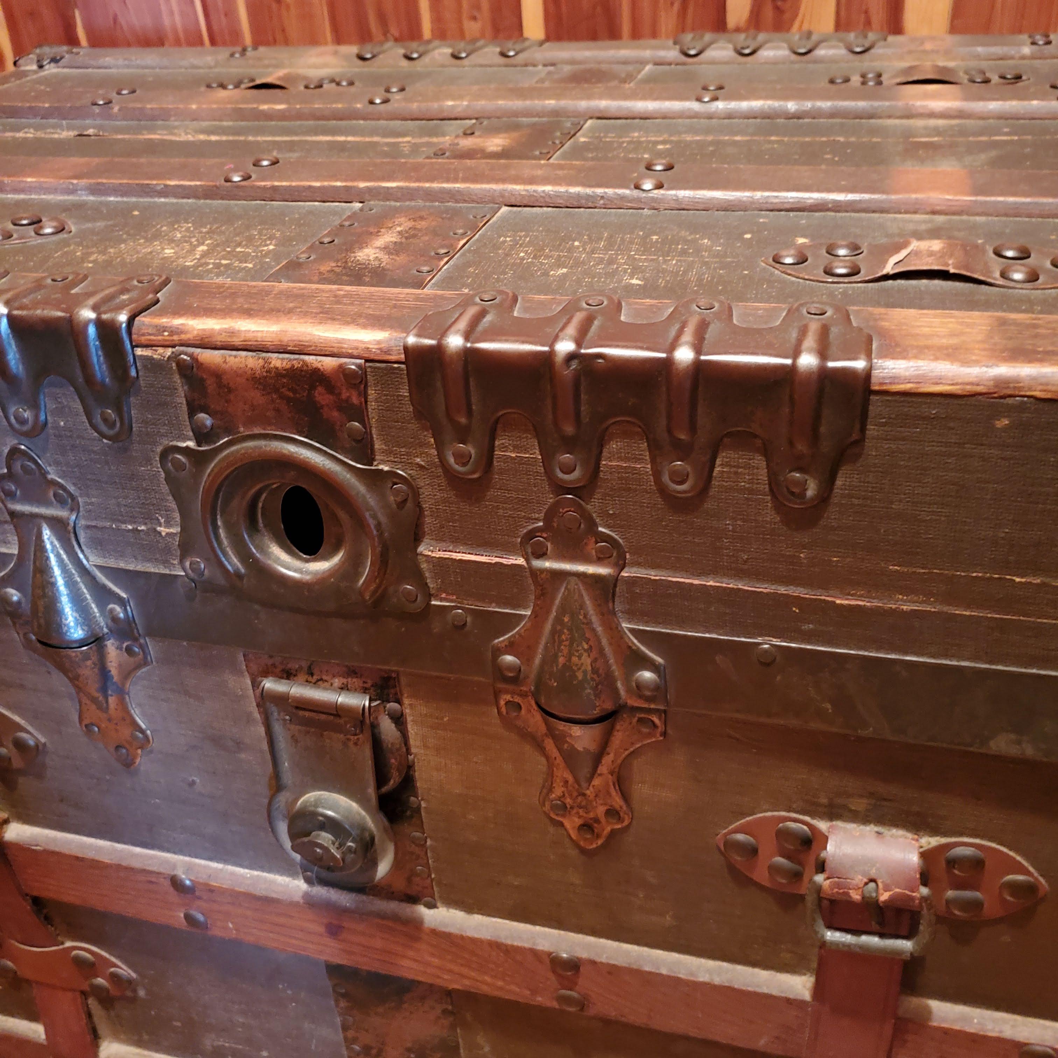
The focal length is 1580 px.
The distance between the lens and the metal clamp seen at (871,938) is 47.9cm.
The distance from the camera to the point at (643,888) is 51.6cm.
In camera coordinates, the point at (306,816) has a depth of 52.8cm.
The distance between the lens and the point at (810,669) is 45.3cm.
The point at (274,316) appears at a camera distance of 46.2cm.
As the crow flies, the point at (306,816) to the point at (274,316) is 17.1cm.
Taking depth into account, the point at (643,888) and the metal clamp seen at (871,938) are 7.6cm apart.
